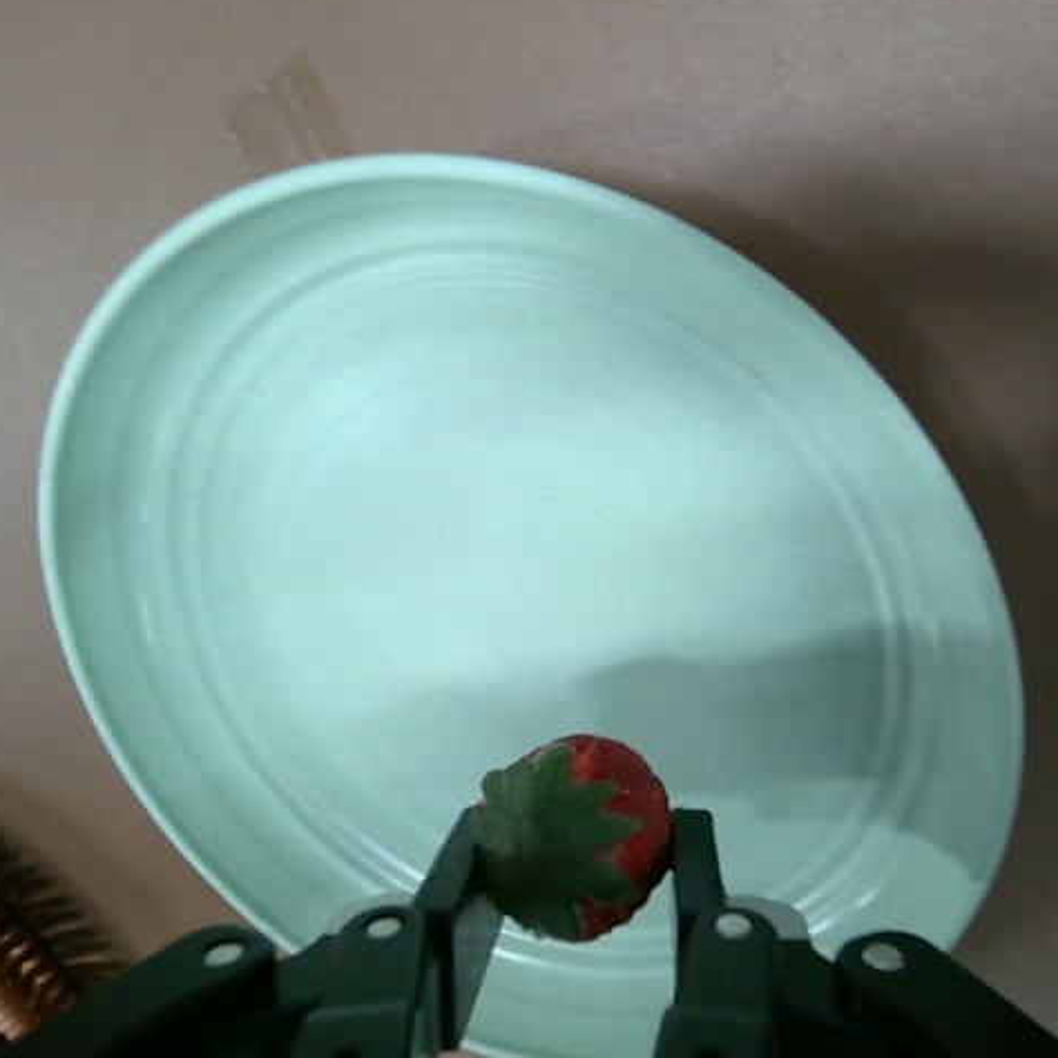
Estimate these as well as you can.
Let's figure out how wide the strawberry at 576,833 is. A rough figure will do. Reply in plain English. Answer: The true width of the strawberry at 576,833 is 0.03 meters.
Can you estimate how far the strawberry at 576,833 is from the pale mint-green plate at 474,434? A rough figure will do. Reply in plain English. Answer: Straight-line distance, the pale mint-green plate at 474,434 to the strawberry at 576,833: 0.08 meters.
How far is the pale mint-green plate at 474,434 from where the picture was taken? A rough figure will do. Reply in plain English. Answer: The estimated depth of the pale mint-green plate at 474,434 from the camera is 0.17 meters.
